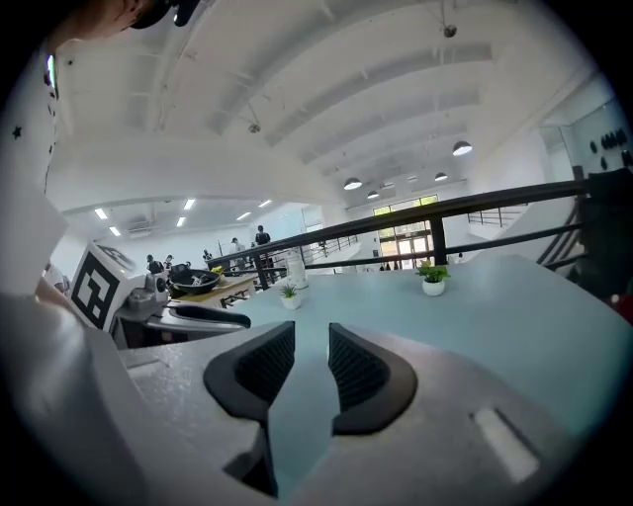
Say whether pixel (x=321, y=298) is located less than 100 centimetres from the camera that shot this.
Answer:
Yes.
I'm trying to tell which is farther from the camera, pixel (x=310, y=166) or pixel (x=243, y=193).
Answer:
Pixel (x=310, y=166).
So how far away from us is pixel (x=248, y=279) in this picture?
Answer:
127 centimetres.
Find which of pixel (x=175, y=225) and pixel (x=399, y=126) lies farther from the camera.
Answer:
Pixel (x=175, y=225).
